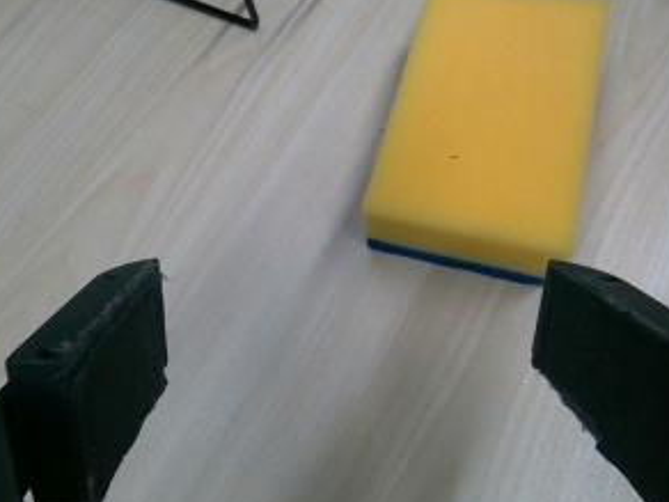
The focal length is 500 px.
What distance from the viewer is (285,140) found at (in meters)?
0.228

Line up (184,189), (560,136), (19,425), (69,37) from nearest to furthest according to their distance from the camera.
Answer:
(19,425)
(560,136)
(184,189)
(69,37)

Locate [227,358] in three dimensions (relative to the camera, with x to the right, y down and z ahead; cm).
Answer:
(-4.2, 4.2, 19.2)

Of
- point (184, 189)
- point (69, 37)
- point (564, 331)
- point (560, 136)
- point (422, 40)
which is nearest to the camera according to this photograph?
point (564, 331)

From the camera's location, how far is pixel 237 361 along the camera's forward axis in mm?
192

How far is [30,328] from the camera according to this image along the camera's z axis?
8.12 inches

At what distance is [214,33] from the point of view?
0.259 m

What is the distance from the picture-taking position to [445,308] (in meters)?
0.191

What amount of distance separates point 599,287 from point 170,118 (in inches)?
8.35

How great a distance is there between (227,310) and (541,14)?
0.168m

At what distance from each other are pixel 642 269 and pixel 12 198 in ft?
0.908

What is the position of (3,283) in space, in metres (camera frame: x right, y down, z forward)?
(-0.150, 0.015, 0.217)

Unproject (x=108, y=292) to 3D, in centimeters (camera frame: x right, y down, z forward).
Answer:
(-3.7, 0.7, 7.9)

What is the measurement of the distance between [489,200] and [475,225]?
0.010 meters

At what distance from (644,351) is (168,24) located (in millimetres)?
273

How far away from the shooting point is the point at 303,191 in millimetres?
217

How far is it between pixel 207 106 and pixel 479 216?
146 millimetres

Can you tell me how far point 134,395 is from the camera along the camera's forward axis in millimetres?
79

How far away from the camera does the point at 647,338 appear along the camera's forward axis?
0.241 feet

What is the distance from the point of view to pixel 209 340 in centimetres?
19.6

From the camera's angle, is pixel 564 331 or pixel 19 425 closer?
pixel 19 425

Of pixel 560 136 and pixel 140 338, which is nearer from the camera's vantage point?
pixel 140 338
